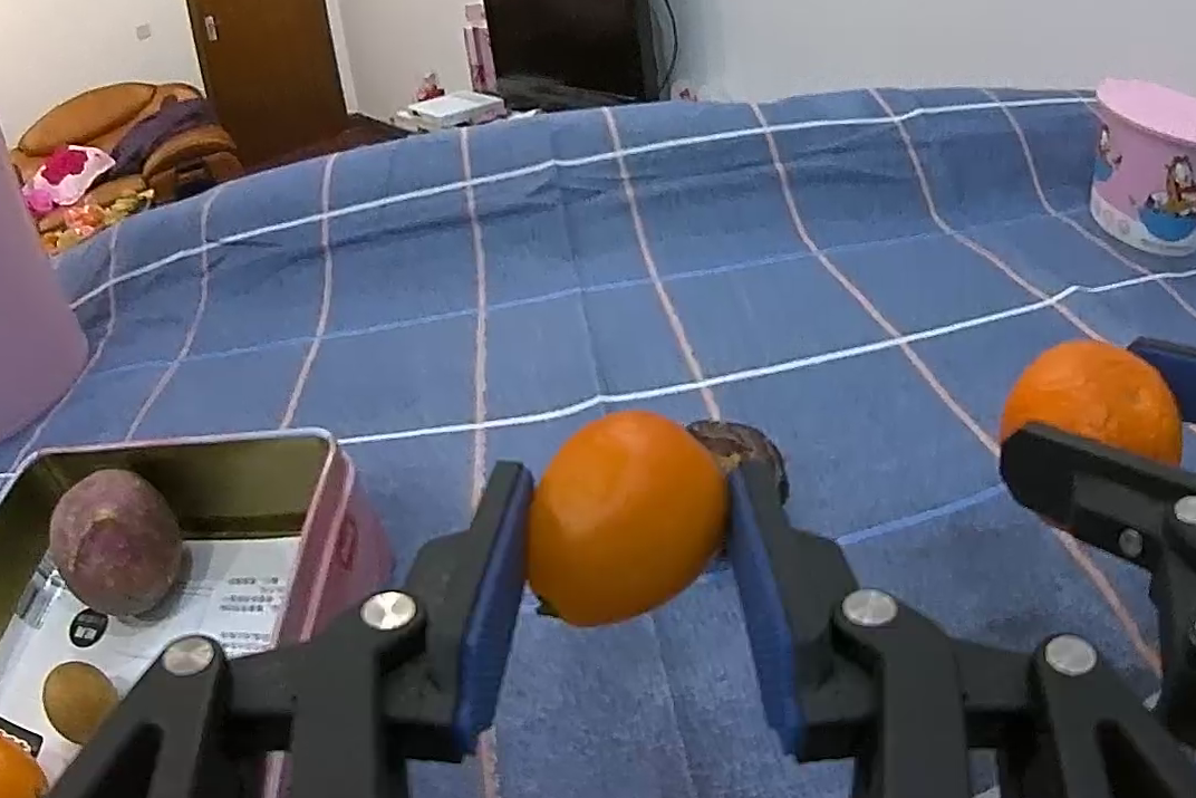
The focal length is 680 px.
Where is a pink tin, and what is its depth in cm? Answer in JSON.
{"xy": [1165, 146], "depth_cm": 28.8}
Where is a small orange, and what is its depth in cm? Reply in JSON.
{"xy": [633, 499], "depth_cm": 10.6}
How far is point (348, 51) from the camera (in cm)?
386.2
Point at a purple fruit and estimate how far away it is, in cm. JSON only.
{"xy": [112, 539], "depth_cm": 15.5}
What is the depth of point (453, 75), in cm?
274.9
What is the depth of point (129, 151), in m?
2.551
